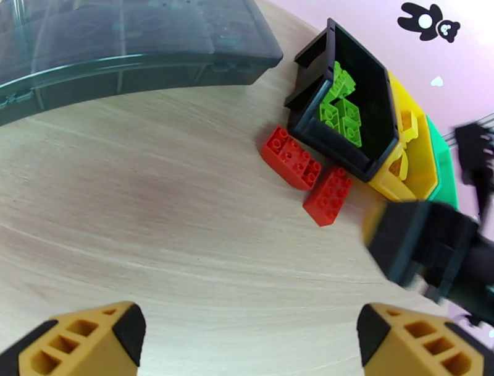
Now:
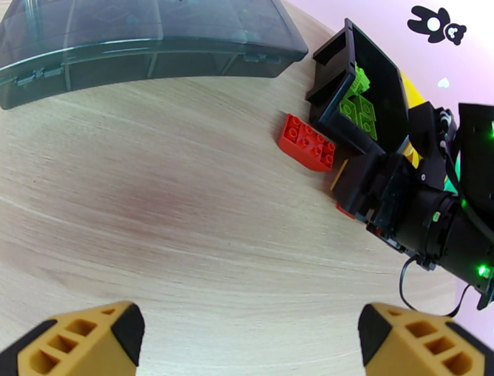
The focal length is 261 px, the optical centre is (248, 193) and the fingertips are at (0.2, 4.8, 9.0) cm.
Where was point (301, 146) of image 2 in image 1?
[283, 159]
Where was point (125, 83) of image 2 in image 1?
[97, 100]
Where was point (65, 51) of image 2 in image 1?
[32, 76]
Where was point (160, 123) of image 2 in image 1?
[130, 140]
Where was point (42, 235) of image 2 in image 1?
[23, 252]
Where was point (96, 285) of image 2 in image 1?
[72, 299]
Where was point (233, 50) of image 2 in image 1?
[200, 61]
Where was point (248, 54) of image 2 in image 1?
[217, 64]
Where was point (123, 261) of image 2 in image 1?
[96, 276]
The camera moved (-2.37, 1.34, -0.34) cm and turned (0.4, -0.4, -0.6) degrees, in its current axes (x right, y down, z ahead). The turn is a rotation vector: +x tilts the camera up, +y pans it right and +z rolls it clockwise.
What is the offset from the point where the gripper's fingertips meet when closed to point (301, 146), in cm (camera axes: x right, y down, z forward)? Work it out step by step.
In image 1: (283, 159)
Lens distortion: too large to triangulate
Estimated depth ≈ 24.4 cm
Right of the camera = (x − centre x) × depth / focal length = (301 − 248) × 24.4 / 261 = 5.0 cm
Down from the camera = (y − centre y) × depth / focal length = (146 − 193) × 24.4 / 261 = -4.4 cm
From the fingertips = (right, down, depth) − fingertips = (5.0, -4.4, 24.4) − (0.2, 4.8, 9.0) = (4.8, -9.2, 15.4) cm
Between the fingers? no
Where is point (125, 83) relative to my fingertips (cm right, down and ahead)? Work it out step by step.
In image 1: (97, 100)
Lens distortion: too large to triangulate
Estimated depth ≈ 19.0 cm
Right of the camera ≈ -10.6 cm
Down from the camera ≈ -9.4 cm
From the fingertips = (right, down, depth) − fingertips = (-10.6, -9.4, 19.0) − (0.2, 4.8, 9.0) = (-10.8, -14.2, 10.0) cm
Between the fingers? no
